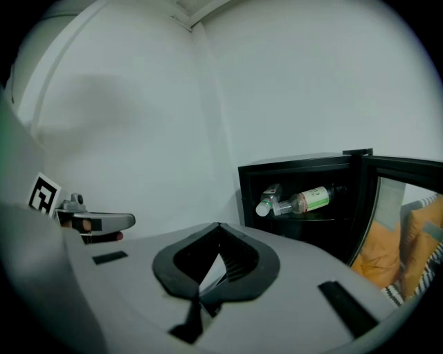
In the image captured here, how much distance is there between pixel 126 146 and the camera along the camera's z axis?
0.329 meters

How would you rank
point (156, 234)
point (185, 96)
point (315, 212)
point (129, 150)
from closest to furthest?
point (315, 212) → point (129, 150) → point (156, 234) → point (185, 96)

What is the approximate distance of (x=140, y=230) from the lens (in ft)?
1.128

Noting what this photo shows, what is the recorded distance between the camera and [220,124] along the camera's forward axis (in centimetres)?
65.9

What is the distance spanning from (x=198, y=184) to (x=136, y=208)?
36.3cm

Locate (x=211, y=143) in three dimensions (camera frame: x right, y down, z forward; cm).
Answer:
(-7.7, -21.5, 72.5)

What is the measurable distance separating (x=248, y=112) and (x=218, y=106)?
0.212 meters

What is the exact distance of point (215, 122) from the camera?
675 millimetres

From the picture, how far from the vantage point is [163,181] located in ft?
1.526

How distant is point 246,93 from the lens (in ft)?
1.873

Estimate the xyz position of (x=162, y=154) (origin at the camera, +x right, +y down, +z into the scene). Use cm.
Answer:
(-28.8, -9.4, 47.1)

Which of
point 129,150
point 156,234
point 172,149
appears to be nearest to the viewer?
point 129,150

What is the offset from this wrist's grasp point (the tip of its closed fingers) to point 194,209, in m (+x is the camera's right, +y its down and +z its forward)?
(-0.157, 0.164, 0.487)

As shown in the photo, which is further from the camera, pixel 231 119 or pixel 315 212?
pixel 231 119

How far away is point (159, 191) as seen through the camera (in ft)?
1.454

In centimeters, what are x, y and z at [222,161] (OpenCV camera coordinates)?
(0.6, -8.2, 70.1)

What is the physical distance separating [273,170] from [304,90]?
558 mm

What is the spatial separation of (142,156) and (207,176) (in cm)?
41.7

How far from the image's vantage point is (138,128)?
0.370m

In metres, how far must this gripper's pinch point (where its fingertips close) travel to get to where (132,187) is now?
0.425

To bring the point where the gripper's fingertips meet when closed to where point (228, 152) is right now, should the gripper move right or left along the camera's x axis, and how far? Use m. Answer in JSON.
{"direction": "right", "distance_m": 0.049}

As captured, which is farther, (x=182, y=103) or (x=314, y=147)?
(x=182, y=103)

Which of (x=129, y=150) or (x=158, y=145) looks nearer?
(x=129, y=150)

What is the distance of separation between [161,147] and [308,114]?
0.787 m

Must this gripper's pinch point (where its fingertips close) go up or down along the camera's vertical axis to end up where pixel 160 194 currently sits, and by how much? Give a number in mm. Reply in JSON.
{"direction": "down", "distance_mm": 46}

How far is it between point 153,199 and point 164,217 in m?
0.100

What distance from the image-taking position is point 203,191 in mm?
665
